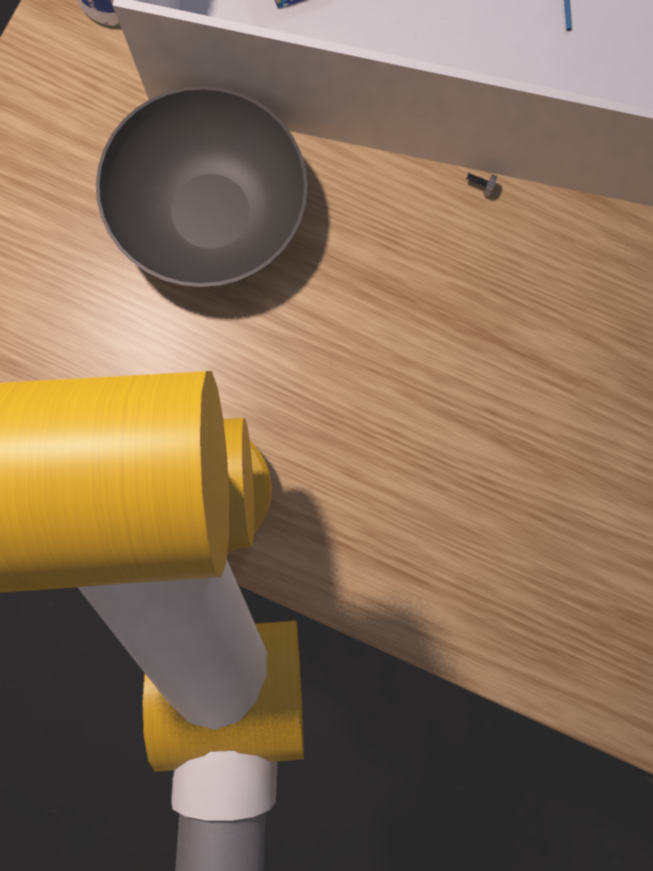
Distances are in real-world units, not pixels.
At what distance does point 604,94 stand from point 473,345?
0.936 feet

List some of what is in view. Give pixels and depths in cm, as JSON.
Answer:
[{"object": "bolt", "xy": [483, 182], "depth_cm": 60.4}]

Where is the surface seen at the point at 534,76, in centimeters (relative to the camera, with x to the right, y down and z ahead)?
(20.4, -35.2, 62.8)

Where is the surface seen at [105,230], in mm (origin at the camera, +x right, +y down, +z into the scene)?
(-207, -192, 598)

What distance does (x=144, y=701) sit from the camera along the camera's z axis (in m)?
0.408

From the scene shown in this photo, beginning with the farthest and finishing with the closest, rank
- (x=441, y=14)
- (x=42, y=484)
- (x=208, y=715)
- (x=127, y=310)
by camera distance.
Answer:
1. (x=441, y=14)
2. (x=127, y=310)
3. (x=208, y=715)
4. (x=42, y=484)

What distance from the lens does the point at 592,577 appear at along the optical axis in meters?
0.581

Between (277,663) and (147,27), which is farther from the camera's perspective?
(147,27)

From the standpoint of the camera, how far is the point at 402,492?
583 millimetres

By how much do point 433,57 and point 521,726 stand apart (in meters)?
1.203

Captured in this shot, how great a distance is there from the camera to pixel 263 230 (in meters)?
0.596

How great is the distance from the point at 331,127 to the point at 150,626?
19.01 inches

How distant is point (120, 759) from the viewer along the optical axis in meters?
1.260

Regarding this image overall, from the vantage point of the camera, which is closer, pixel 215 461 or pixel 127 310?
pixel 215 461

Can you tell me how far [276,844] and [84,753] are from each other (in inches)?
16.40

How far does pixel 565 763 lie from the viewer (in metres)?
1.291

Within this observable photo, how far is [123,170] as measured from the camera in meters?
0.575

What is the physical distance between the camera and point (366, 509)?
58.0cm
